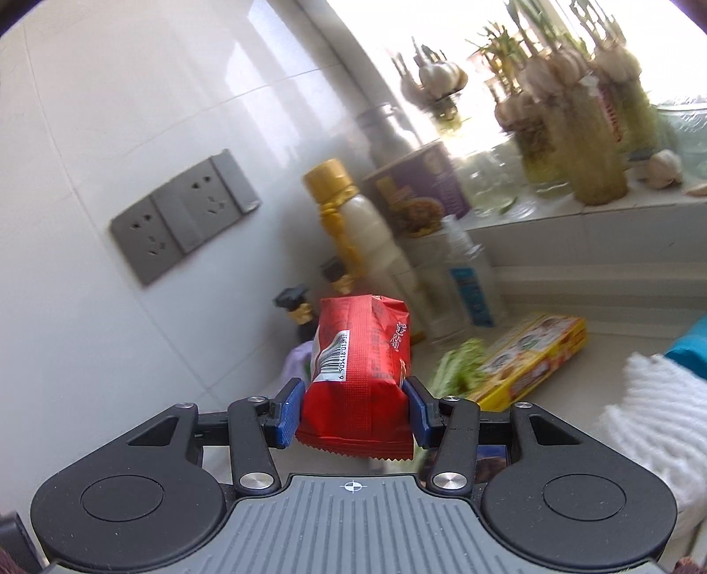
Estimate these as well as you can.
<question>As seen in the photo, which lies farther from the camera: point (286, 35) or point (415, 405)?</question>
<answer>point (286, 35)</answer>
<question>Work out how far point (112, 281) is from the camera's viewpoint. I need it in millimeters.</question>
<answer>about 292 millimeters</answer>
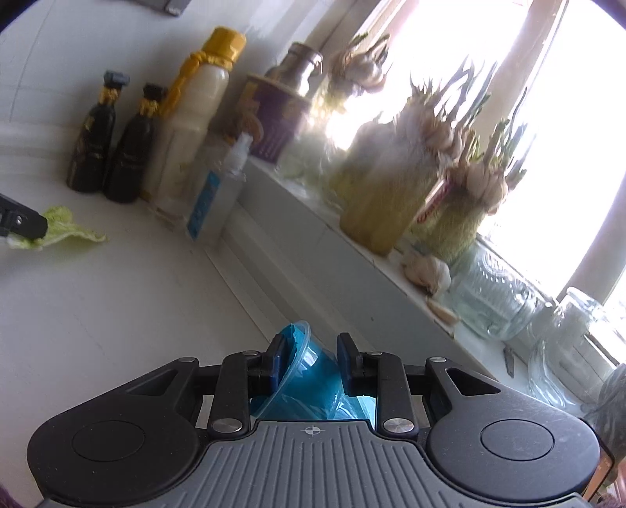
<question>Work out how far point (519, 91) is from the camera's viewpoint. I need it in millimeters.</question>
<answer>about 231 millimeters</answer>
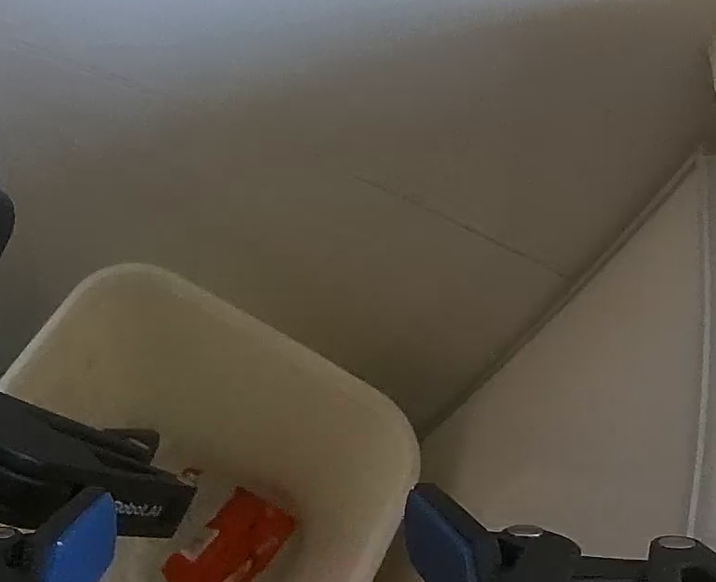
<question>Work out how far point (16, 140) is from the camera's viewpoint. I need it in millimeters.</question>
<answer>about 378 millimeters</answer>
